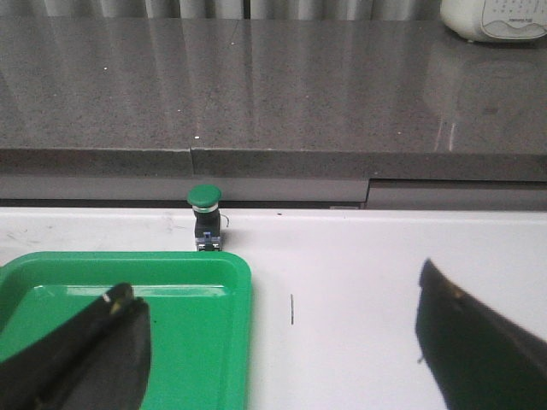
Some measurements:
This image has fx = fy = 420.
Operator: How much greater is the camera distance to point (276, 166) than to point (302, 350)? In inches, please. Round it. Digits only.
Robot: 5
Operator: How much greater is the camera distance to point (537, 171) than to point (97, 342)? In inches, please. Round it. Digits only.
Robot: 17
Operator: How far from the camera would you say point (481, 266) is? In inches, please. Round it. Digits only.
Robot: 19
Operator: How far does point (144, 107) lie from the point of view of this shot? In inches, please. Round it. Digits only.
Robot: 24
